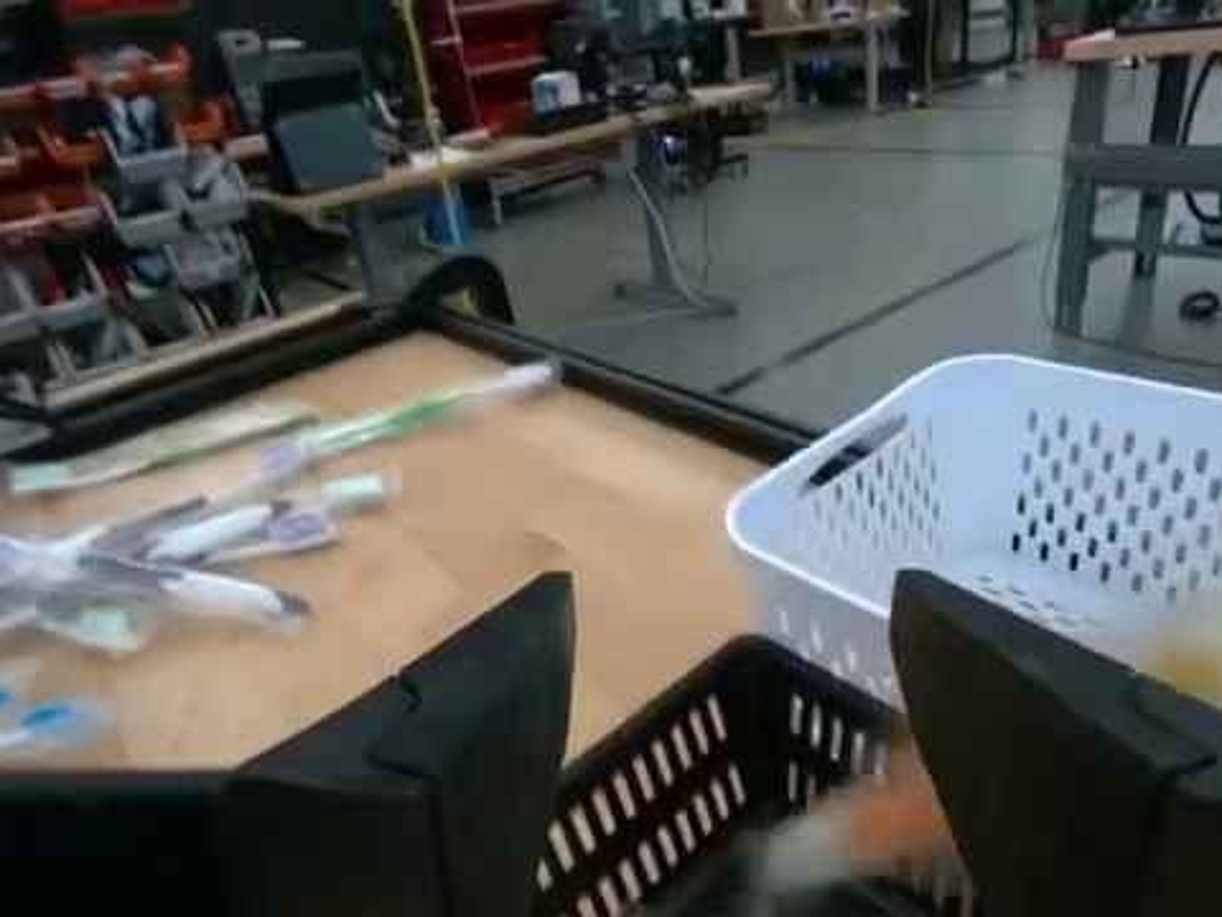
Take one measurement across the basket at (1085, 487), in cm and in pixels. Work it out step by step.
True span ~ 9.2 cm
Edge pixels: (1067, 368), (1124, 619)
Span in pixels = sqrt((1124 - 1067)**2 + (619 - 368)**2) = 257 px
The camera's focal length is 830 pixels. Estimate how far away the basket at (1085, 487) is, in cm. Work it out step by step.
Distance = focal length * true span / span in pixels = 830 * 9.2 / 257 = 29.7 cm
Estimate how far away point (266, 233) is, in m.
2.07
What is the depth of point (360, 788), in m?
0.05
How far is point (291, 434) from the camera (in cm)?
54.7
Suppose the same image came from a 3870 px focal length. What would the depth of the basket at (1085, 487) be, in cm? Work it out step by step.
Distance = focal length * true span / span in pixels = 3870 * 9.2 / 257 = 138.5 cm
